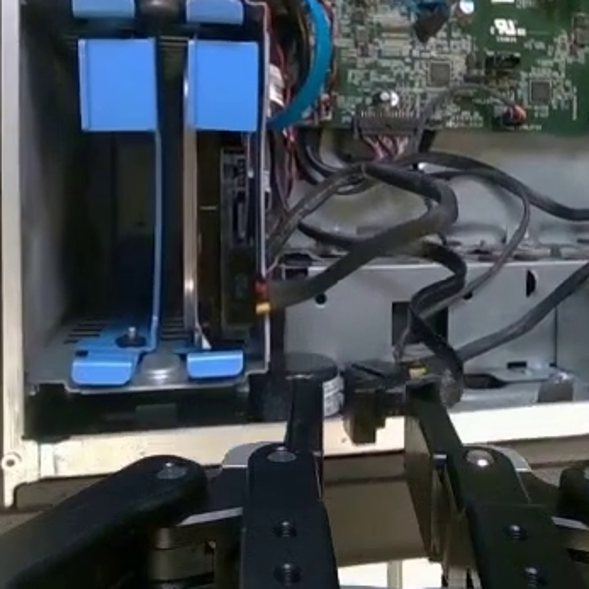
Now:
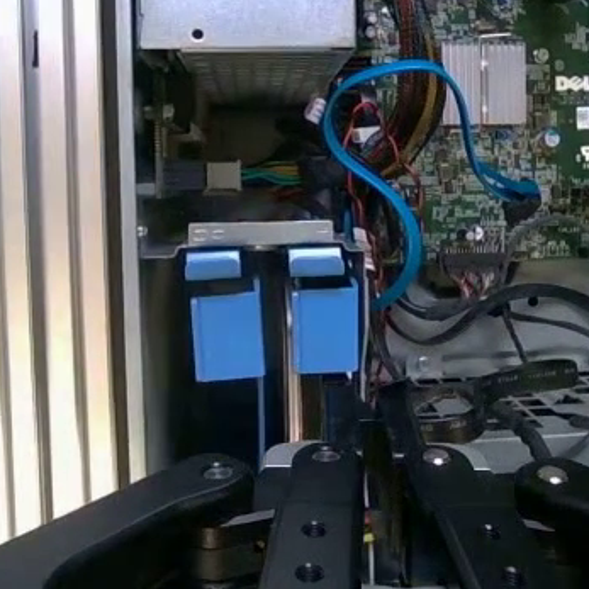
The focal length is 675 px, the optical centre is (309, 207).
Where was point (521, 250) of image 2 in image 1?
[436, 118]
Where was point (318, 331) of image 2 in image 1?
[214, 85]
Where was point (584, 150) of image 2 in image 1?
[498, 23]
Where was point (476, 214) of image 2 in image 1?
[391, 80]
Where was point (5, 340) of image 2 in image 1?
out of view
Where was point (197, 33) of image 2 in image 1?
out of view
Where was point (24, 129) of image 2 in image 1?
out of view
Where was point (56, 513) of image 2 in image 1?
out of view
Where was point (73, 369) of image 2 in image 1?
out of view
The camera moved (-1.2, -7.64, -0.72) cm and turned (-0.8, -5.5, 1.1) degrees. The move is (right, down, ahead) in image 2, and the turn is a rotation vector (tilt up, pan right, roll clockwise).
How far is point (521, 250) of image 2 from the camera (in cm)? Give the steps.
Same point in image 1: (436, 118)
Lens distortion: small
Corrected for the turn = (436, 118) rotated by (0.8, 5.5, -1.1) degrees = (503, 103)
Disparity in y = 103 - 250 = -147 px
Pixels from centre = 103 - 207 = -104 px
Depth = (focal length × move down - pixels from centre × move ahead) / disparity = (675 × (-7.64) - (-104) × (-0.72)) / (-147) = (-5157 - 74.88) / (-147) = -5231.88 / (-147) = 35.6 cm
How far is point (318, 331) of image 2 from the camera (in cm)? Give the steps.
Same point in image 1: (214, 85)
Lens distortion: small
Corrected for the turn = (214, 85) rotated by (0.8, 5.5, -1.1) degrees = (277, 78)
Disparity in y = 78 - 331 = -253 px
Pixels from centre = 78 - 207 = -129 px
Depth = (focal length × move down - pixels from centre × move ahead) / disparity = (675 × (-7.64) - (-129) × (-0.72)) / (-253) = (-5157 - 92.88) / (-253) = -5249.88 / (-253) = 20.8 cm
